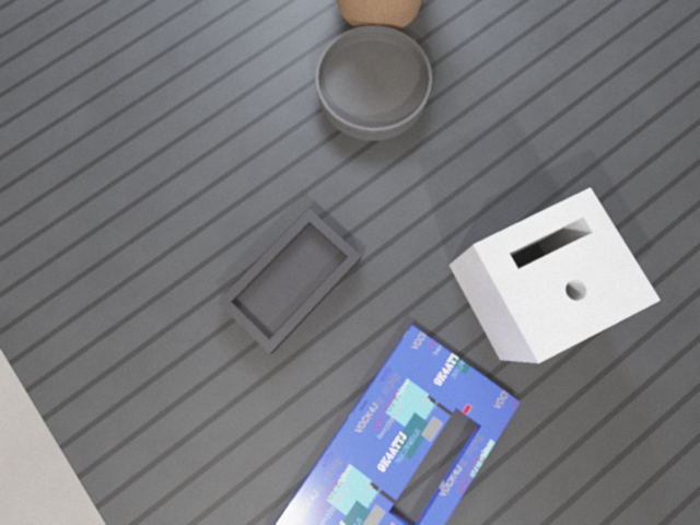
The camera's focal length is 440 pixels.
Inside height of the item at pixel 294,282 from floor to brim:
0.8 cm
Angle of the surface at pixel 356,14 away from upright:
3°
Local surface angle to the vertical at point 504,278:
90°
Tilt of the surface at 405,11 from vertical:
3°
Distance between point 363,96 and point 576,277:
22.6 cm
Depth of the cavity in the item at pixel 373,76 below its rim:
1.5 cm
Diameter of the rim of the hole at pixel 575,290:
1.4 cm
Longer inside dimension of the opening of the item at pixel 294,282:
8.7 cm
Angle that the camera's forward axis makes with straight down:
11°
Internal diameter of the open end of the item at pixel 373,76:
9.3 cm
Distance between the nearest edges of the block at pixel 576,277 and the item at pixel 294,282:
7.2 cm
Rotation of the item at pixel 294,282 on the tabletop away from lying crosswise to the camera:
47°
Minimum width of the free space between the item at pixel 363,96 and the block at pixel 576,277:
11.9 cm
